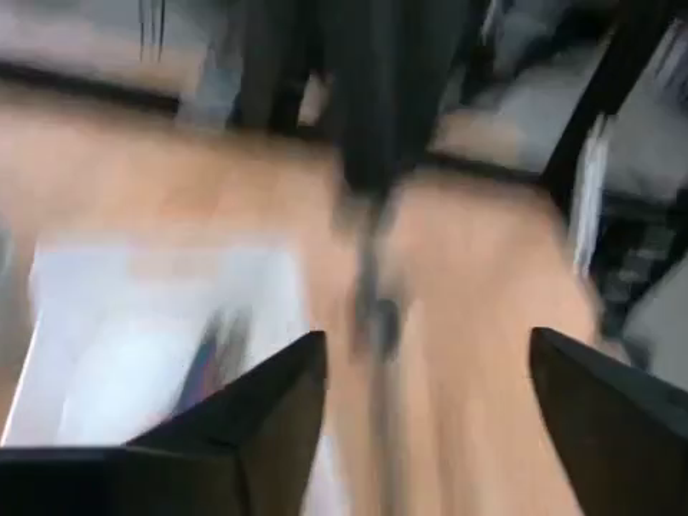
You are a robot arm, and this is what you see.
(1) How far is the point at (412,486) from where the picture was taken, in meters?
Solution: roughly 0.277 m
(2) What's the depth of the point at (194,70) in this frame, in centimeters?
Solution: roughly 57.3 cm
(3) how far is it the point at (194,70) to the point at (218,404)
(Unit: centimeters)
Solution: roughly 58.1 cm
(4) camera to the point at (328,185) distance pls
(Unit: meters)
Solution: roughly 0.487 m
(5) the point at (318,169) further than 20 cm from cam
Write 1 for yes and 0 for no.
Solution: 1
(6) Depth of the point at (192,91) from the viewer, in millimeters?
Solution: roughly 524 mm
